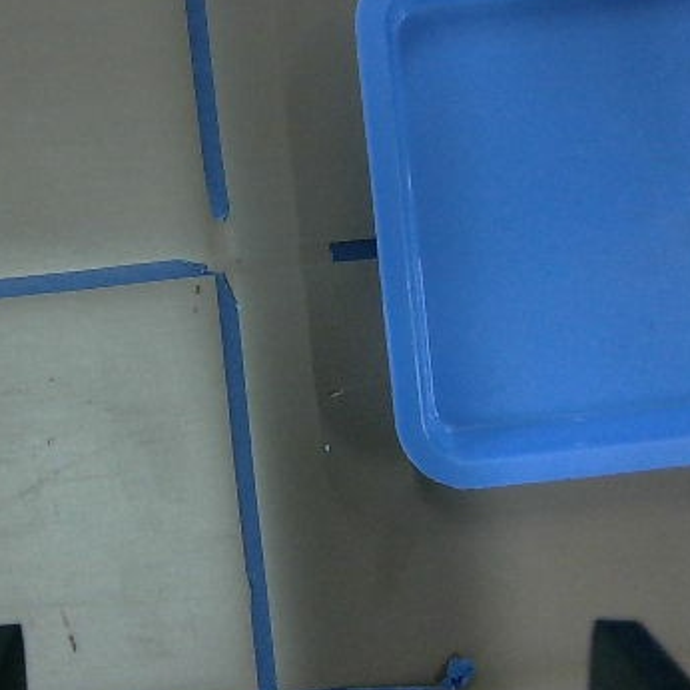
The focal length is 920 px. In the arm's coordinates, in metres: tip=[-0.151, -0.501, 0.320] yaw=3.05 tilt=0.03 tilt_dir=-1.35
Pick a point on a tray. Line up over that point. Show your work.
Tray: pixel (619, 112)
Going straight down, the gripper lands at: (269, 358)
Offset right in the picture ~ 0.180 m
Offset up in the picture ~ 0.125 m
Picture right, in the arm's axes = (cos(yaw), sin(yaw)) = (cos(3.05), sin(3.05)) = (-0.996, 0.091)
Picture up, in the arm's axes = (-sin(yaw), cos(yaw)) = (-0.091, -0.996)
Move = offset right * picture right + offset up * picture up = 0.180 * (-0.996, 0.091) + 0.125 * (-0.091, -0.996) = (-0.191, -0.108) m
New position = tip + move = (-0.151, -0.501) + (-0.191, -0.108) = (-0.342, -0.609) m
Distance to move = sqrt((-0.191)**2 + (-0.108)**2) = 0.219 m
Lined up already (within 0.02 m)? 0.219 >= 0.02, so no
